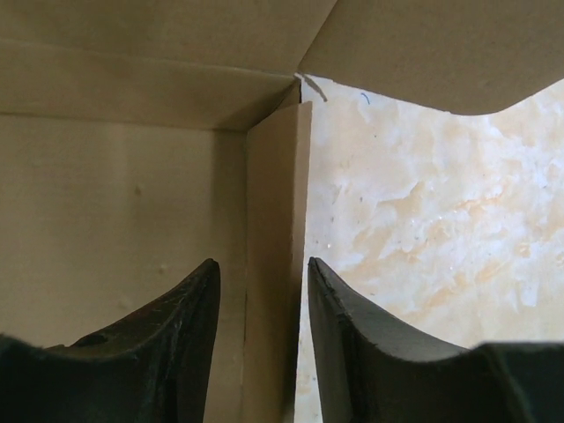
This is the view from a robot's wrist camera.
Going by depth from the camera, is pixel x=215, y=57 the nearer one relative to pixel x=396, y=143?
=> yes
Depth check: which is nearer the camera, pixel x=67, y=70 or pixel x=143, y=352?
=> pixel x=143, y=352
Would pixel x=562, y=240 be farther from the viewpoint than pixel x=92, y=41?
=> yes
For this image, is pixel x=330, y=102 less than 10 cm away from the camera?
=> no
